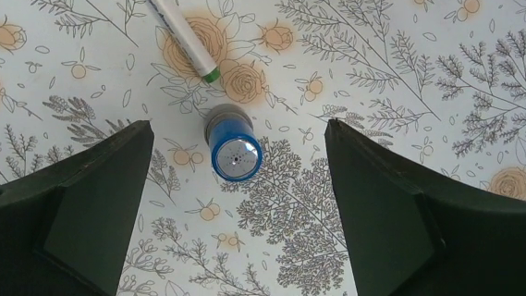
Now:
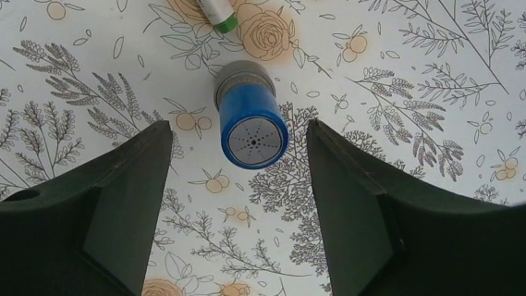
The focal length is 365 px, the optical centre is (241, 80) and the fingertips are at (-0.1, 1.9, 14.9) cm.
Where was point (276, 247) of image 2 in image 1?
[265, 270]
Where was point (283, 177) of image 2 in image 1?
[265, 202]
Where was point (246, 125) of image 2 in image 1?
[229, 146]
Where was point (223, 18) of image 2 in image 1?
[208, 70]
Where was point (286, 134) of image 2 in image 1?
[259, 151]
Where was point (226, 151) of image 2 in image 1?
[215, 167]
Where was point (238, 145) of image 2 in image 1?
[224, 162]
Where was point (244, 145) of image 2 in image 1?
[229, 162]
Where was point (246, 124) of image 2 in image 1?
[229, 145]
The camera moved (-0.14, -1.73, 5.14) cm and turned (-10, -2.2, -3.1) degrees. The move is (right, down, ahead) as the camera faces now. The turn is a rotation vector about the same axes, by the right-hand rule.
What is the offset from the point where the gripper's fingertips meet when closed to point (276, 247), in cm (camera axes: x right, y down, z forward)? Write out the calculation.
Match in image 1: (265, 270)
Lens distortion: small
Corrected for the turn = (265, 270) rotated by (10, 2.2, 3.1) degrees = (269, 197)
Shift in y = 197 − 247 = -50 px
Pixels from centre = 197 − 80 = 117 px
Depth = (focal length × move down − pixels from centre × move ahead) / shift = (365 × (-1.73) − 117 × 5.14) / (-50) = (-631.45 − 601.38) / (-50) = -1232.83 / (-50) = 24.7 cm
Right of the camera = (x − centre x) × depth / focal length = (276 − 241) × 24.7 / 365 = 2.4 cm
Down from the camera = (y − centre y) × depth / focal length = (247 − 80) × 24.7 / 365 = 11.3 cm
Offset = (right, down, depth) − fingertips = (2.4, 11.3, 24.7) − (-0.1, 1.9, 14.9) = (2.5, 9.4, 9.8) cm
Would the fingertips close on that exact spot? no
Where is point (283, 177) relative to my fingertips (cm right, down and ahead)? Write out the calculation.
Match in image 1: (265, 202)
Lens distortion: small
Corrected for the turn = (265, 202) rotated by (10, 2.2, 3.1) degrees = (273, 136)
Shift in y = 136 − 177 = -41 px
Pixels from centre = 136 − 80 = 56 px
Depth = (focal length × move down − pixels from centre × move ahead) / shift = (365 × (-1.73) − 56 × 5.14) / (-41) = (-631.45 − 287.84) / (-41) = -919.29 / (-41) = 22.4 cm
Right of the camera = (x − centre x) × depth / focal length = (283 − 241) × 22.4 / 365 = 2.6 cm
Down from the camera = (y − centre y) × depth / focal length = (177 − 80) × 22.4 / 365 = 6.0 cm
Offset = (right, down, depth) − fingertips = (2.6, 6.0, 22.4) − (-0.1, 1.9, 14.9) = (2.7, 4.1, 7.5) cm
Would the fingertips close on that exact spot? no
